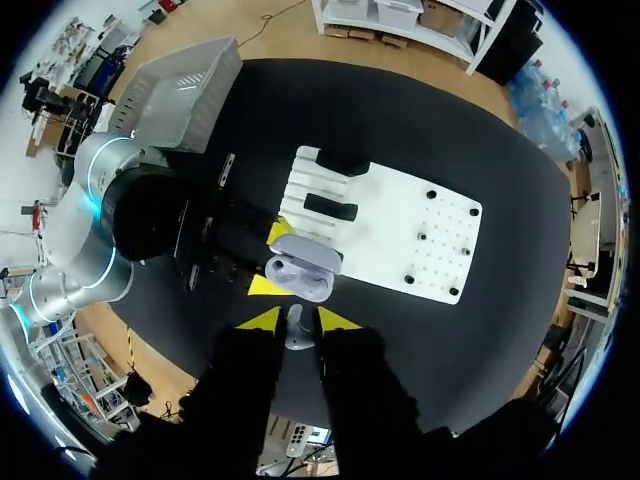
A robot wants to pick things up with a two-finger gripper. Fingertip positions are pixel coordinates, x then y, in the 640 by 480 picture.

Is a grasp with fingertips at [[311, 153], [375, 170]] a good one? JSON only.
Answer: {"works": true}

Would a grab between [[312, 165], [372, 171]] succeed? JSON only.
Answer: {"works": true}

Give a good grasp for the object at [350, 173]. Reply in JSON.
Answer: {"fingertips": [[337, 183], [346, 152]]}

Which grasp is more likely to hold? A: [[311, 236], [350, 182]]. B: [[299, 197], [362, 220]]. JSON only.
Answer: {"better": "B", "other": "blocked"}

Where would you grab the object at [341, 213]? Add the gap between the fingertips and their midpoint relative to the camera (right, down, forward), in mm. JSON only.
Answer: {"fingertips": [[326, 224], [335, 193]], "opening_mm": 42, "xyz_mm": [30, -31, 270]}

